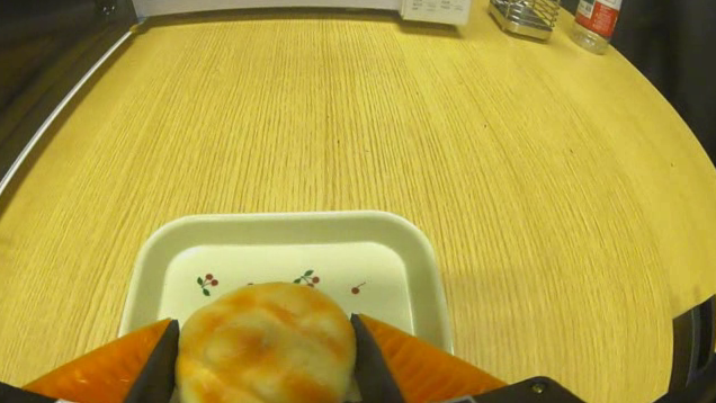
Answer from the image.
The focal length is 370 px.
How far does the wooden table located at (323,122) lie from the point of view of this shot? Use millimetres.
277
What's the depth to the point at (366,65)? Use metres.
0.330
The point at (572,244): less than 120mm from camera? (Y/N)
N
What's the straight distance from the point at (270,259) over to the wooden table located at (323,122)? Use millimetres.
136
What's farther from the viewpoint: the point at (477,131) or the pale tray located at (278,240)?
point at (477,131)
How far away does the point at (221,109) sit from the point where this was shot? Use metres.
0.272
